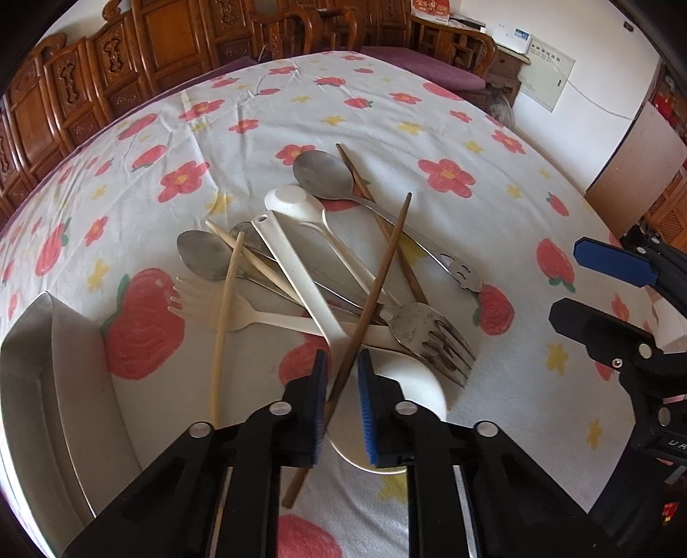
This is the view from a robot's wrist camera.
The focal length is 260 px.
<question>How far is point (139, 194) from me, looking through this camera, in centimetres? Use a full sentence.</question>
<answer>Measured from the camera, point (139, 194) is 18.8 cm away.</answer>
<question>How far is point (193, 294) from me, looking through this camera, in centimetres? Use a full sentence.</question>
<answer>Measured from the camera, point (193, 294) is 14.7 cm away.</answer>
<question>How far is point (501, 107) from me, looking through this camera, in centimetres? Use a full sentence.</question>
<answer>Measured from the camera, point (501, 107) is 107.2 cm away.</answer>
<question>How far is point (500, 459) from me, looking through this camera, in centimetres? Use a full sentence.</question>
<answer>Measured from the camera, point (500, 459) is 5.1 cm away.</answer>
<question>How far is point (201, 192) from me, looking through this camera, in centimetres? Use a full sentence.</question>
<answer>Measured from the camera, point (201, 192) is 18.6 cm away.</answer>
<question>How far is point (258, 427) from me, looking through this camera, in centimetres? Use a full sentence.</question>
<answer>Measured from the camera, point (258, 427) is 6.8 cm away.</answer>
